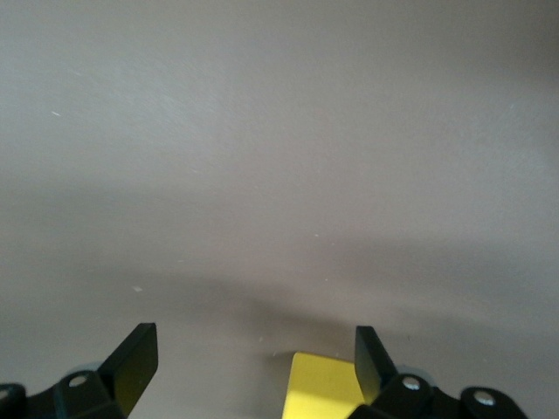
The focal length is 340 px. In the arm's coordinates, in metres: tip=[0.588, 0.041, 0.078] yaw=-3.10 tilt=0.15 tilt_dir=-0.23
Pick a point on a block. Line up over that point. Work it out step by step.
Block: pixel (321, 386)
Going straight down, the gripper lands at: (281, 285)
Offset right in the image ≈ 0.029 m
Offset up in the image ≈ -0.053 m
Image right, in the arm's axes = (cos(yaw), sin(yaw)) = (cos(-3.10), sin(-3.10)) = (-0.999, -0.042)
Image up, in the arm's axes = (-sin(yaw), cos(yaw)) = (0.042, -0.999)
Move = offset right · image right + offset up · image up = 0.029 · (-0.999, -0.042) + (-0.053) · (0.042, -0.999) = (-0.031, 0.052) m
Goal = tip + move = (0.588, 0.041) + (-0.031, 0.052) = (0.557, 0.093) m
Length of the move = √((-0.031)² + 0.052²) = 0.061 m
Lined up before moving (within 0.02 m)? 0.061 ≥ 0.02, so no
